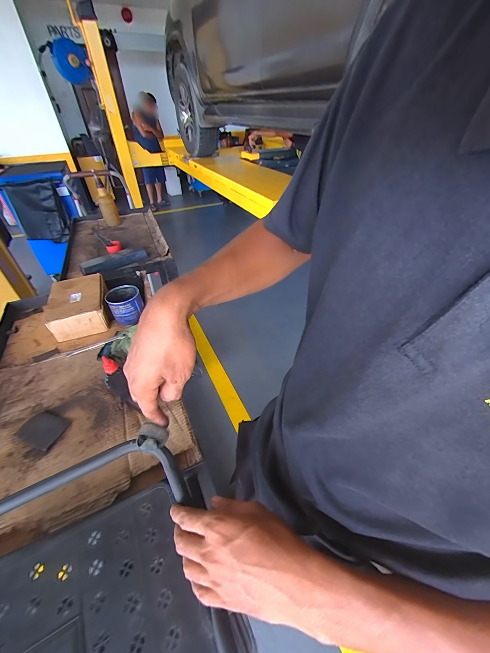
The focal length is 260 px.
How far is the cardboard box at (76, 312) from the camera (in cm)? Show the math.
Endpoints: (43, 318), (105, 304)
Physical size ≈ 20.9 cm
Apparent size = sqrt((105 - 43)^2 + (318 - 304)^2) = 64 px
Distance from the camera = focal length * physical size / apparent size = 260 * 20.9 / 64 = 84.9 cm
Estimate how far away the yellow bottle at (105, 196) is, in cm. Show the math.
Endpoints: (98, 170), (112, 226)
Physical size ≈ 31.8 cm
Apparent size = sqrt((112 - 98)^2 + (226 - 170)^2) = 58 px
Distance from the camera = focal length * physical size / apparent size = 260 * 31.8 / 58 = 142.6 cm
